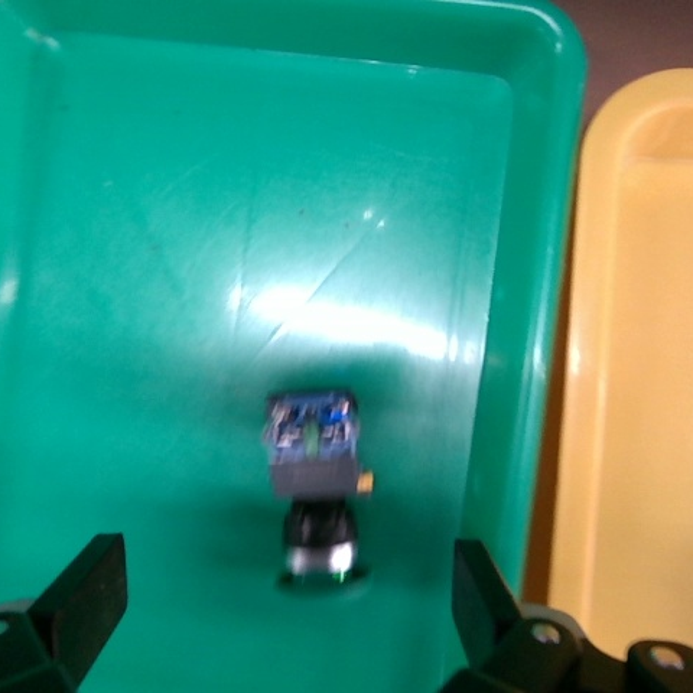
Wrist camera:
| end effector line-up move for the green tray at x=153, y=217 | Left 0.066 meters and up 0.107 meters. |
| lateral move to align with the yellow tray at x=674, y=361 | Right 0.155 meters. |
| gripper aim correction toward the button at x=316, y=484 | Right 0.006 meters and up 0.003 meters. |
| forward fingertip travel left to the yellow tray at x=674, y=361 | 0.072 meters. |
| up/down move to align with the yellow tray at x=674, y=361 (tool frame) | Up 0.046 meters. |
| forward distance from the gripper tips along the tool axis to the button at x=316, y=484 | 0.047 meters. |
